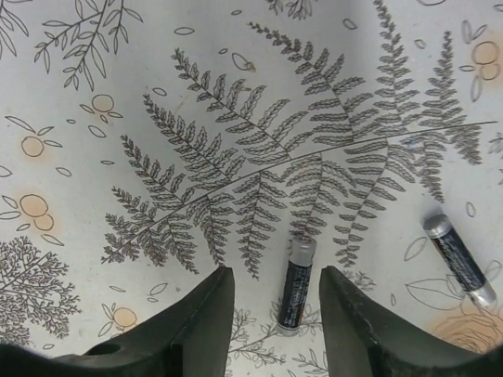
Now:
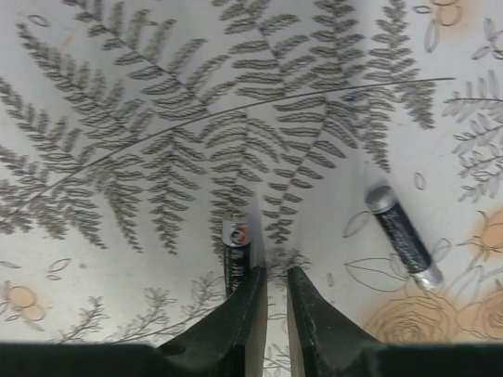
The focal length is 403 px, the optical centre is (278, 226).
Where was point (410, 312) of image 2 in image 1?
[467, 329]
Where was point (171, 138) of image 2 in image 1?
[258, 179]
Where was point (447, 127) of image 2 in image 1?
[493, 162]
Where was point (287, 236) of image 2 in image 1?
[354, 260]
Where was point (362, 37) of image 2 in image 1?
[417, 92]
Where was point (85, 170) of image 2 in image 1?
[186, 207]
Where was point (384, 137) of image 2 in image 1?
[438, 173]
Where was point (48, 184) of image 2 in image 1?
[155, 219]
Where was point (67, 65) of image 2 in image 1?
[178, 124]
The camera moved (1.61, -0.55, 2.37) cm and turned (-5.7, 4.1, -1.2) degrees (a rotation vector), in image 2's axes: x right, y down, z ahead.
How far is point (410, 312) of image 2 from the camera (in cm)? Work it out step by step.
Match in image 1: (467, 329)
Lens distortion: small
Without the rotation = (467, 329) rotated by (5.7, -4.1, 1.2) degrees = (428, 288)
Shift in y = 288 − 312 = -24 px
Pixels from centre = 288 − 226 = 62 px
Depth = (focal length × move down − pixels from centre × move ahead) / shift = (403 × (-0.55) − 62 × 2.37) / (-24) = (-221.65 − 146.94) / (-24) = -368.59 / (-24) = 15.4 cm
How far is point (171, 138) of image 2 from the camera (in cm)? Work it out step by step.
Match in image 1: (258, 179)
Lens distortion: small
Without the rotation = (258, 179) rotated by (5.7, -4.1, 1.2) degrees = (230, 137)
Shift in x = 230 − 171 = 59 px
Pixels from centre = 230 − 278 = -48 px
Depth = (focal length × move right − pixels from centre × move ahead) / shift = (403 × 1.61 − (-48) × 2.37) / 59 = (648.83 − (-113.76)) / 59 = 762.59 / 59 = 12.9 cm
